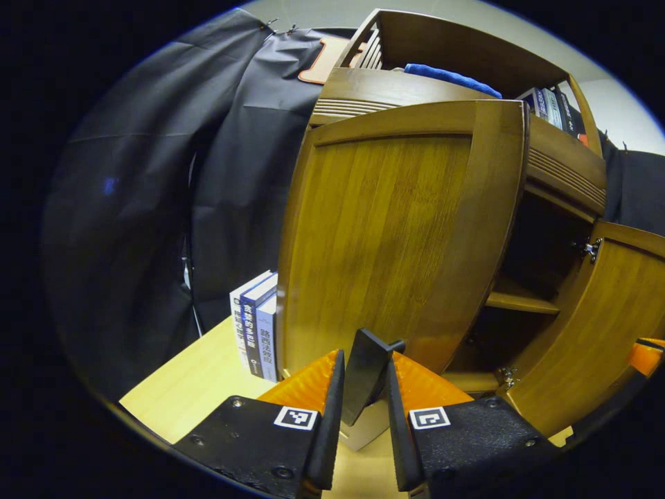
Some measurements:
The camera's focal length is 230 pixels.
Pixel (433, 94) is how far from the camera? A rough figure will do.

8 in

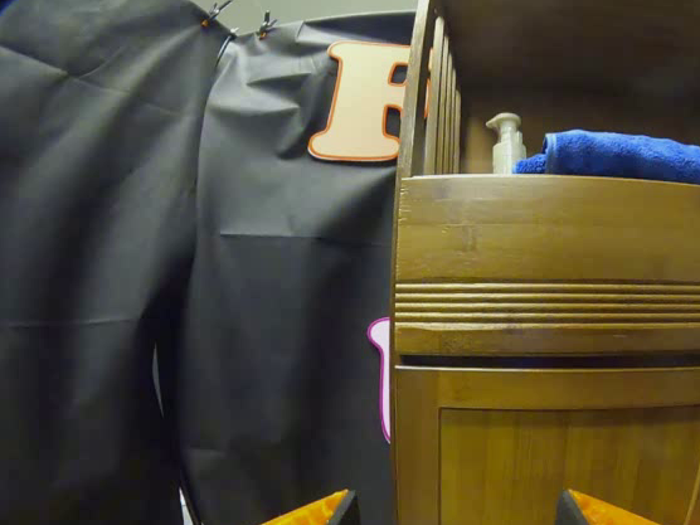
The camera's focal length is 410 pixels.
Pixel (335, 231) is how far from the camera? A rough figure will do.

26 in

